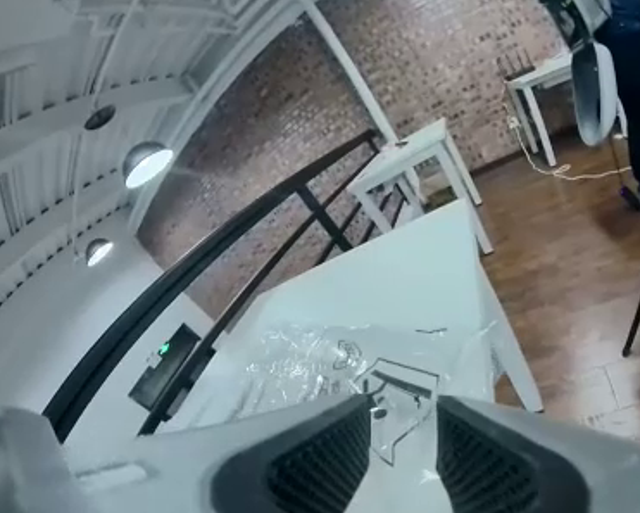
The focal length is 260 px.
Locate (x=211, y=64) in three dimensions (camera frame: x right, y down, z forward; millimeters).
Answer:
(-1467, -2299, 2888)

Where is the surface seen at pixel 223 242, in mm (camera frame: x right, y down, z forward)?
(-354, -50, 981)

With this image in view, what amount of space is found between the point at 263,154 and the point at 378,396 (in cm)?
344.3

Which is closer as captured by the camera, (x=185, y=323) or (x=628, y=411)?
(x=628, y=411)

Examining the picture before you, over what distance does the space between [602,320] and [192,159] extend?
15.058ft

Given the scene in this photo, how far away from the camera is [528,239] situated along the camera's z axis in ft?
3.829

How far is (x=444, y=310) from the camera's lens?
232 millimetres

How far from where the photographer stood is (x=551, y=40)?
51.49 inches

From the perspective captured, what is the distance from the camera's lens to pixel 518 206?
56.93 inches

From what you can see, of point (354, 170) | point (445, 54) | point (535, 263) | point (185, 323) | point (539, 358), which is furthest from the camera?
point (185, 323)

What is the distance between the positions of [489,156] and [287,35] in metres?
2.467

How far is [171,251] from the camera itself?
5216 mm

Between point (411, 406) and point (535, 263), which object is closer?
point (411, 406)

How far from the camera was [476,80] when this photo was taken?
184.8cm

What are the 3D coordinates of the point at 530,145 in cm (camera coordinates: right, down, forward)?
(194.9, -112.8, 186.1)

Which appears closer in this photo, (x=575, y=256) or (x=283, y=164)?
(x=575, y=256)

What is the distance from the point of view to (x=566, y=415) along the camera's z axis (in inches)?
18.88

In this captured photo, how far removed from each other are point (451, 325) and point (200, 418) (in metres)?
0.458

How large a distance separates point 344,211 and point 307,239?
731 mm

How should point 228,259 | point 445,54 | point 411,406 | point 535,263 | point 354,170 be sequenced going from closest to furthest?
point 411,406, point 535,263, point 445,54, point 354,170, point 228,259

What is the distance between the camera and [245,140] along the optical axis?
3.245m

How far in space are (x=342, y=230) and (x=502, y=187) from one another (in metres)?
1.457

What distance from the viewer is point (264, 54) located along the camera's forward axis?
256.4cm
